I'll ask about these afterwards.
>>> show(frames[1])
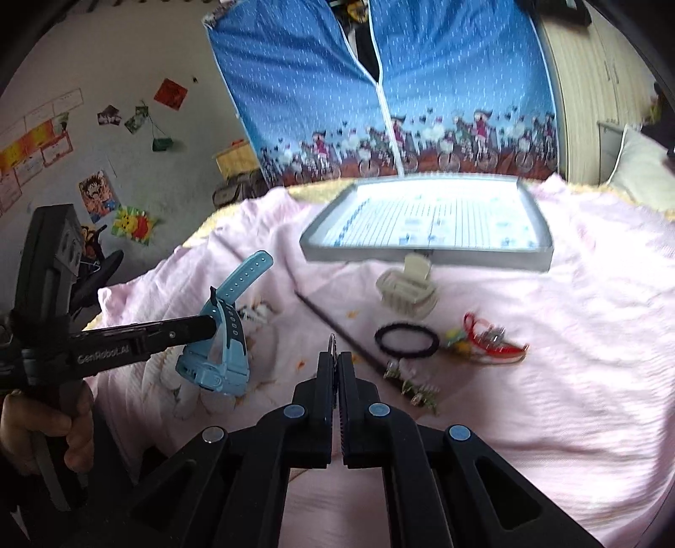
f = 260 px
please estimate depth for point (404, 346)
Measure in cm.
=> about 20.7 cm
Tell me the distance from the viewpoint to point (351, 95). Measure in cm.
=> about 87.0 cm
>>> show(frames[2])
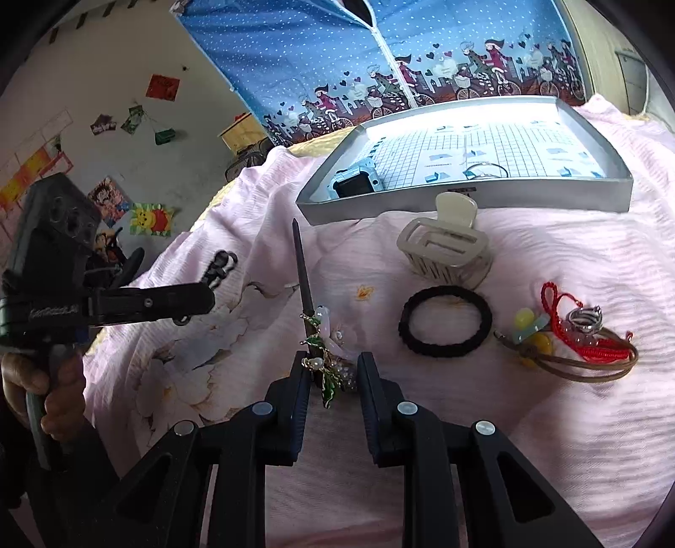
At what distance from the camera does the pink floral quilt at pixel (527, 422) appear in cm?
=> about 7.1 cm
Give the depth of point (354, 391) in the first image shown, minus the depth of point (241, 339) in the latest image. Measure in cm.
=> -7.6 cm
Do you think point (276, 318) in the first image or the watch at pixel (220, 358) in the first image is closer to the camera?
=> the watch at pixel (220, 358) in the first image
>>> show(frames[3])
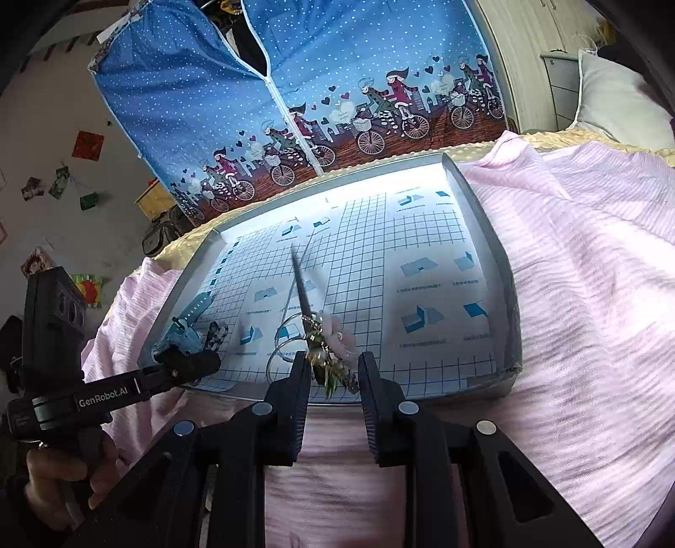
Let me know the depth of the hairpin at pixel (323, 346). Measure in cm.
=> about 12.9 cm
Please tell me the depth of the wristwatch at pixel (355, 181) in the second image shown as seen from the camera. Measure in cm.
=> about 24.4 cm
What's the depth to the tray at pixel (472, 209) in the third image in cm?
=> about 17.4 cm
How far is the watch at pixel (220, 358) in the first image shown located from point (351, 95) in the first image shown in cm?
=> about 115.3 cm
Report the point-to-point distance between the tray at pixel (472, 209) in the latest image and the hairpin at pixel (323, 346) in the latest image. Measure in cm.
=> about 15.3 cm
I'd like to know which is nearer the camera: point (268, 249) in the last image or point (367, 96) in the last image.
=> point (268, 249) in the last image
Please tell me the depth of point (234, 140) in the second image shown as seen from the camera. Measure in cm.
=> about 141.0 cm
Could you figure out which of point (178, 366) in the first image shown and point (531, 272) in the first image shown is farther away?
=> point (531, 272) in the first image shown
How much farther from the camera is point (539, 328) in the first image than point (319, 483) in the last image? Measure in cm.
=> 6.4 cm
